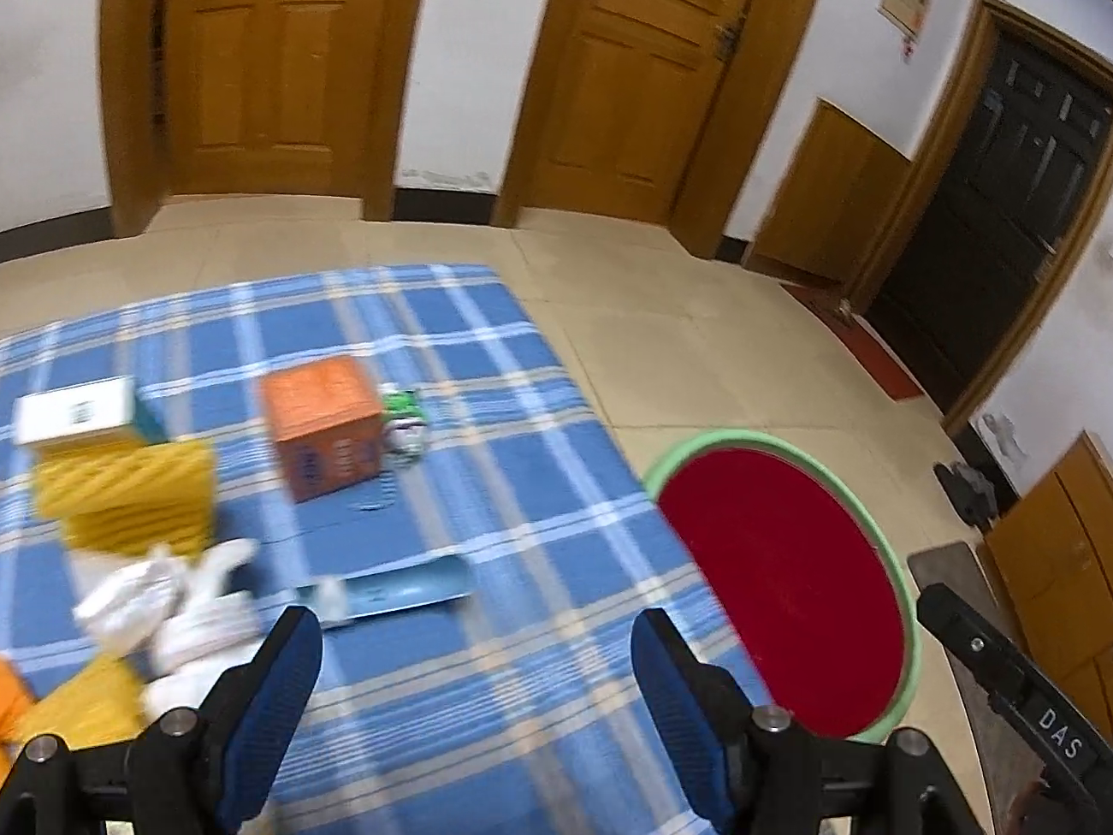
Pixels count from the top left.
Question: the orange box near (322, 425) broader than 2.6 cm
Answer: yes

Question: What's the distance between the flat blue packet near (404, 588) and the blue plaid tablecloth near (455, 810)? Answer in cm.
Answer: 9.1 cm

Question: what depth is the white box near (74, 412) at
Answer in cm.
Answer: 14.2 cm

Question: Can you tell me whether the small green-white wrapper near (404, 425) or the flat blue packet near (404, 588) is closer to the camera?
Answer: the flat blue packet

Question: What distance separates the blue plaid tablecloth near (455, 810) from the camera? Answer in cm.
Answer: 16.5 cm

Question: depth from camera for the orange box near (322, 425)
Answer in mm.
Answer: 211 mm

